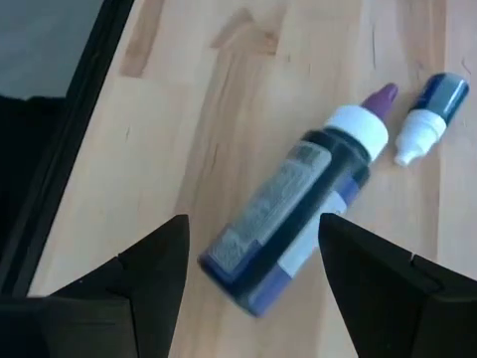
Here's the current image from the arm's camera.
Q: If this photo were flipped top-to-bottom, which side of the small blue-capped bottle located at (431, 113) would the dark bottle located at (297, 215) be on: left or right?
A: left
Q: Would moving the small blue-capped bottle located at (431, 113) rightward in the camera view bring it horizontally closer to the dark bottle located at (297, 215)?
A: no
